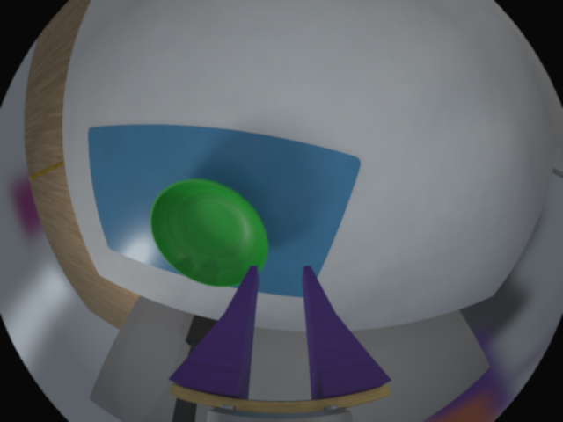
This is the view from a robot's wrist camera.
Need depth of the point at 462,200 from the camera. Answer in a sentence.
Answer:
In camera coordinates, the point at 462,200 has a depth of 223 mm.
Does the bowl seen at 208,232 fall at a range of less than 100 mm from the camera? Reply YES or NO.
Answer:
NO.
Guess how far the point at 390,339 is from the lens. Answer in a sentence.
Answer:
Looking through the camera, the point at 390,339 is about 573 mm away.
